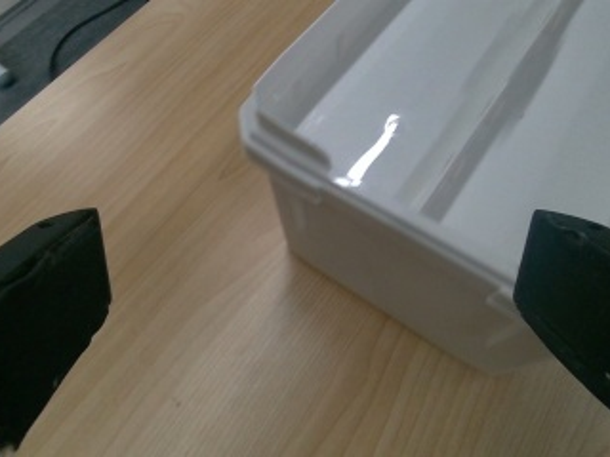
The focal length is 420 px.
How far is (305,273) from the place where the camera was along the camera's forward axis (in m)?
0.281

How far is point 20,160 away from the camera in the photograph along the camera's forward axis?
33.8 cm

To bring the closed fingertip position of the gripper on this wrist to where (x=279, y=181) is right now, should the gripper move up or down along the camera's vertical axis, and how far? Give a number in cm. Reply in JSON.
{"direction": "up", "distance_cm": 2.5}

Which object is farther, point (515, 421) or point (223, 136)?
point (223, 136)

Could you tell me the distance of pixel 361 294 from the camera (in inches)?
10.34

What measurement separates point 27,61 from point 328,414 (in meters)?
1.563

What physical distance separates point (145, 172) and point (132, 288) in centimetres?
9.8

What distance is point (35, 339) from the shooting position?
0.203 feet

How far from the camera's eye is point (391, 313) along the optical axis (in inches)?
10.06

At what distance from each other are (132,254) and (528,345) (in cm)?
25.0

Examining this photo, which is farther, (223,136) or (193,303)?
(223,136)

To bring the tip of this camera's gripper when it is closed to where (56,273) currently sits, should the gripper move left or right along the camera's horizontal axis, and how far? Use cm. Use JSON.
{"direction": "left", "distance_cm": 4.6}

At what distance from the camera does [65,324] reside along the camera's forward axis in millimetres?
69

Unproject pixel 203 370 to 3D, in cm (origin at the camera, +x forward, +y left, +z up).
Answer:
(25.5, 6.4, -8.8)

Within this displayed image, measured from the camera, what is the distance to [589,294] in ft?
0.235

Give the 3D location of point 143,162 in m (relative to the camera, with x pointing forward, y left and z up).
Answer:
(0.331, 0.131, 0.054)

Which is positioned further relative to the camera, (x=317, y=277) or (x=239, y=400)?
(x=317, y=277)

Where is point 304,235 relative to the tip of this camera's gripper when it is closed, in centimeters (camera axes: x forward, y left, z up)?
(13.2, 0.6, -0.2)

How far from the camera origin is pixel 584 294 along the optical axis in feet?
0.238

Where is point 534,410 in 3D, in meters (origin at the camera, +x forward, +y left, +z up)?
(0.237, -0.129, -0.102)

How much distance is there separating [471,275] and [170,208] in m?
0.225

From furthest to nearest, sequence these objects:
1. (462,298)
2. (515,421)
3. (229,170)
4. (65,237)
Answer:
(229,170) > (515,421) > (462,298) > (65,237)

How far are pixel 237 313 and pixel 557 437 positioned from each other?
0.195 metres

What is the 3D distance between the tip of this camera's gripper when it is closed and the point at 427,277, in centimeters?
9.2

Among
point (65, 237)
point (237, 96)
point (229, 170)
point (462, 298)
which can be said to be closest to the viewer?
point (65, 237)

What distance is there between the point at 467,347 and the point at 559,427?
0.228ft

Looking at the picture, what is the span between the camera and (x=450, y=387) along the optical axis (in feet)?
0.801
